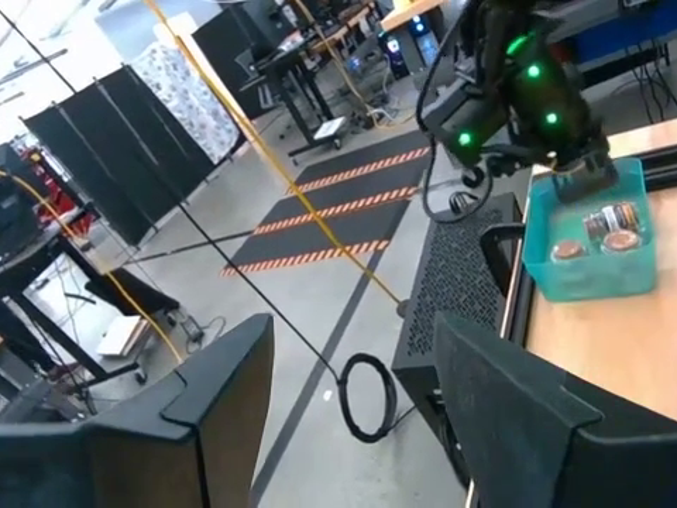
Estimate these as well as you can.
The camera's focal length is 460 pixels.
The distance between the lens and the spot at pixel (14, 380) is 207 centimeters.
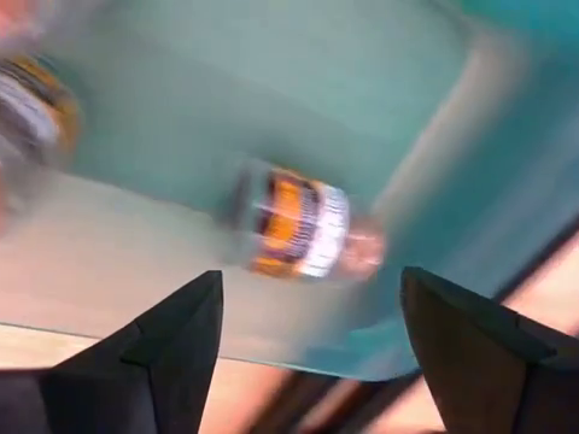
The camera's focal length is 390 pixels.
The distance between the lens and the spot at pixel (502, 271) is 21 centimeters.
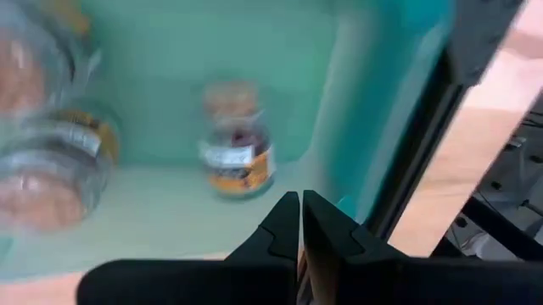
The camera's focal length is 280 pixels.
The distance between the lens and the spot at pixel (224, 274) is 4 centimeters.
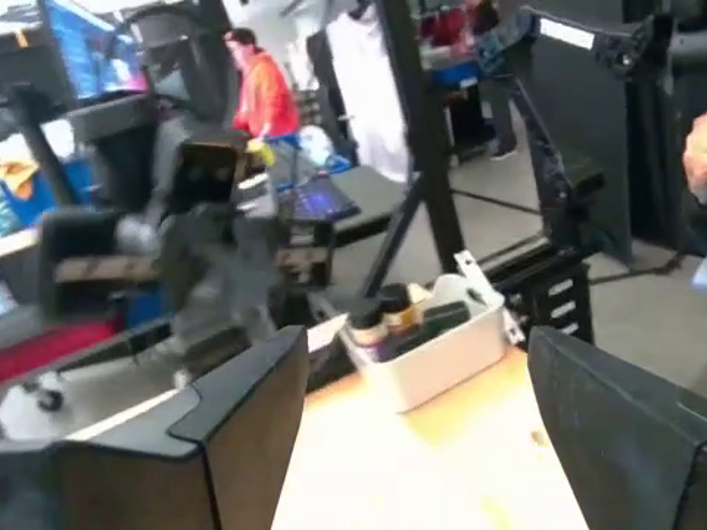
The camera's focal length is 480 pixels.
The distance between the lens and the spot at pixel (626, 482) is 7 centimeters.
